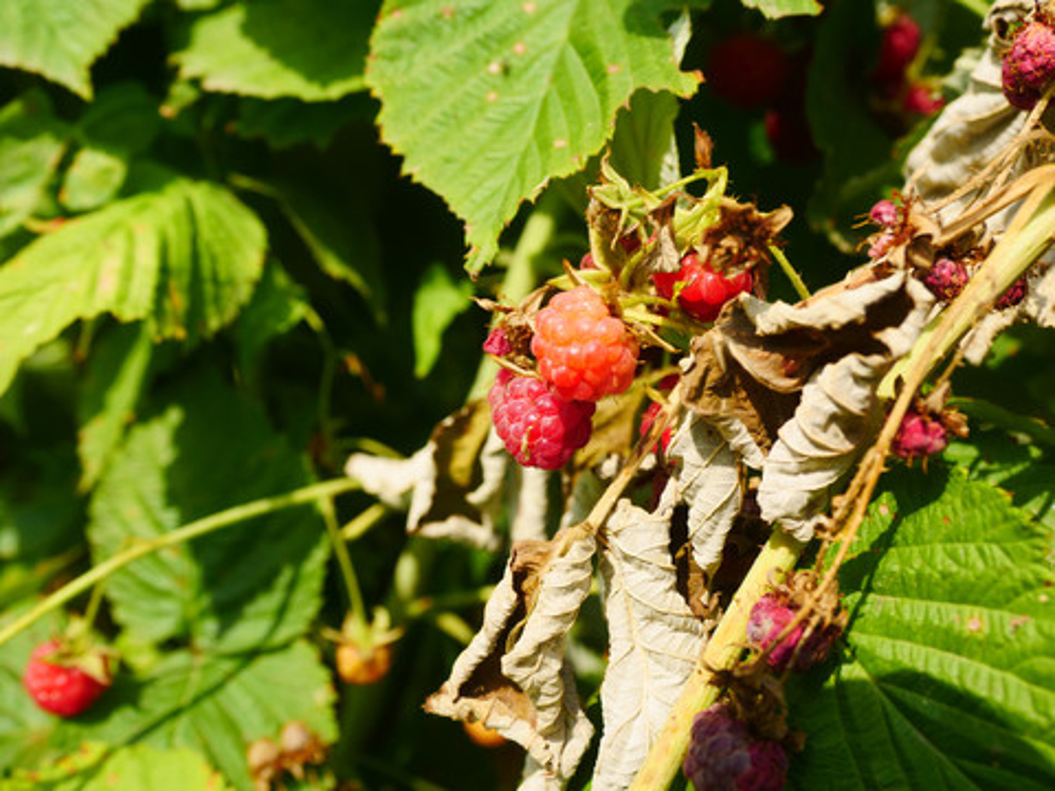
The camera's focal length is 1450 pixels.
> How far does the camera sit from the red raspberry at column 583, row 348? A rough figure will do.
22 centimeters
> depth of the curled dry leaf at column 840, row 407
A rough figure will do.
20 centimeters
